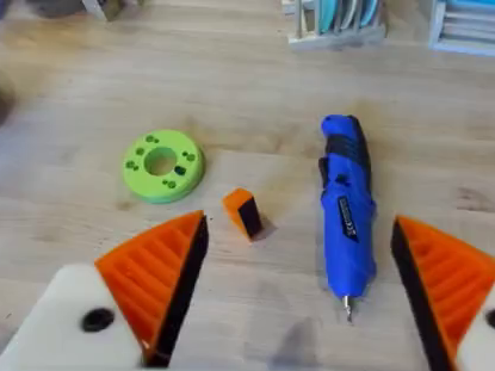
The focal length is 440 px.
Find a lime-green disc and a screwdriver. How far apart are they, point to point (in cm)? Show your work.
Lime-green disc: pixel (164, 162), depth ~ 50.8 cm
Screwdriver: pixel (345, 162), depth ~ 46.0 cm
Gap across the image ~ 20.5 cm
Depth gap = 50.8 - 46.0 = 4.8 cm
Distance = sqrt(gap across the image**2 + depth gap**2) = sqrt(20.5**2 + 4.8**2) = 21.1 cm
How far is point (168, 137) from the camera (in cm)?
50.6
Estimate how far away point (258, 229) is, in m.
0.462
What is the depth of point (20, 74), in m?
0.587
